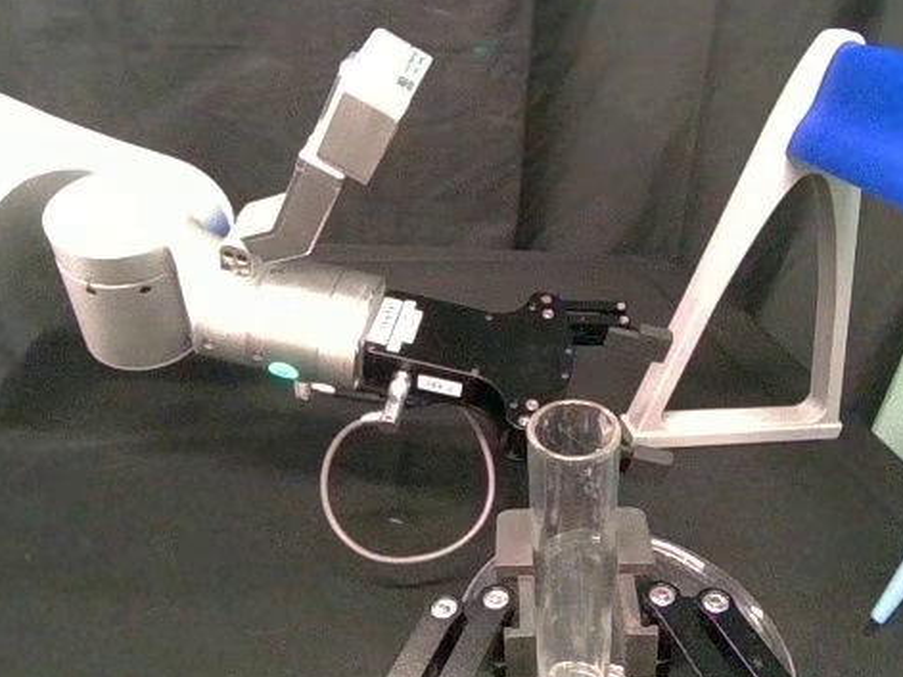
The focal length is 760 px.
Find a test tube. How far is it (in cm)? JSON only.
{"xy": [574, 434], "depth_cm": 13.3}
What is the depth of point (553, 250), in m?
0.872
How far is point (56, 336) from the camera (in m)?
0.554
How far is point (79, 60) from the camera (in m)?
0.712
